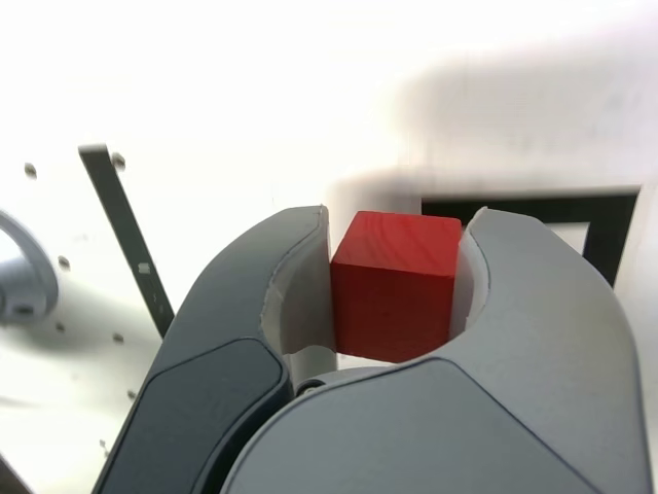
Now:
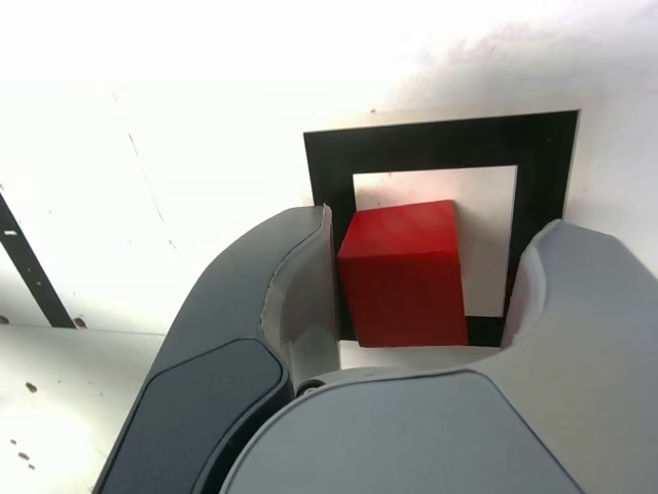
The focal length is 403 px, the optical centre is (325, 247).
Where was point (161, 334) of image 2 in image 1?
hidden
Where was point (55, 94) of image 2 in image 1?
[212, 163]
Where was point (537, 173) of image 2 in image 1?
[604, 233]
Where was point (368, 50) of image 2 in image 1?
[484, 144]
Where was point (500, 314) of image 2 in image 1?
hidden
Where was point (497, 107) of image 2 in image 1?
[578, 187]
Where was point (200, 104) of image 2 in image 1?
[339, 176]
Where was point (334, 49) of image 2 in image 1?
[457, 142]
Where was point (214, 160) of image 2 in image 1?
[343, 217]
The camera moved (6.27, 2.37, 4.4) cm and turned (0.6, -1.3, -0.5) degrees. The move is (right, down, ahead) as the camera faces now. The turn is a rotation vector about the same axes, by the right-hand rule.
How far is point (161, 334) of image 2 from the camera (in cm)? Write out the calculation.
Same point in image 1: hidden, so can't triangulate
Depth by eye ≈ 23.7 cm
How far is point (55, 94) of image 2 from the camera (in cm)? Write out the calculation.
Same point in image 1: (212, 163)
Lens distortion: small
Corrected for the turn = (212, 163) rotated by (-0.6, 1.3, 0.5) degrees = (223, 167)
Disparity in x = 223 − 55 = 168 px
Pixels from centre = 223 − 325 = -102 px
Depth = (focal length × move right − pixels from centre × move ahead) / disparity = (403 × 6.27 − (-102) × 4.4) / 168 = (2526.81 − (-448.8)) / 168 = 2975.61 / 168 = 17.7 cm
